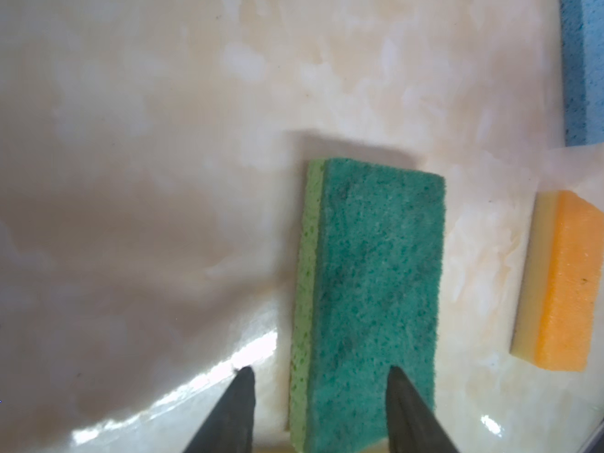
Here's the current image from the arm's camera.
If this photo were flipped left to right, would the orange sponge at 567,234 appear to the left or right of the dark green sponge at 371,246?
Left.
If the orange sponge at 567,234 were shoved straight away from the dark green sponge at 371,246, which way would it slide in the camera's view, right or left?
Right.
Judging sizes from this photo as if everything were the same distance away, would you overestimate or underestimate the size of the orange sponge at 567,234 relative to the dark green sponge at 371,246?
Underestimate.
Would the dark green sponge at 371,246 need a longer hook than the orange sponge at 567,234 to pull it in to the camera?
No.
